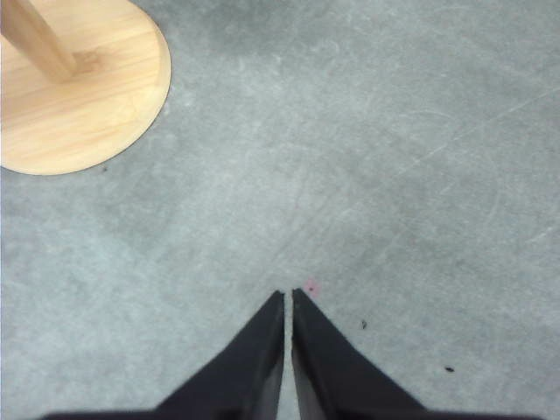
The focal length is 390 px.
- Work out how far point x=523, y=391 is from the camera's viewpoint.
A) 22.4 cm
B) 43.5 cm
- A)
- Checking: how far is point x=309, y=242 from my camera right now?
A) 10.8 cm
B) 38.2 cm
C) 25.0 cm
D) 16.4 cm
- C)
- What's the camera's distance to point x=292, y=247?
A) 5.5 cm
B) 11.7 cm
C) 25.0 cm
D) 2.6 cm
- C)
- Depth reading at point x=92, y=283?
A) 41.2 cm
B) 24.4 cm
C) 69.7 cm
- B)
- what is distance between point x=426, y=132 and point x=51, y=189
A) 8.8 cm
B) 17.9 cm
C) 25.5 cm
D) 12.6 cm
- C)
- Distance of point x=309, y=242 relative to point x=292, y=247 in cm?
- 1.1 cm
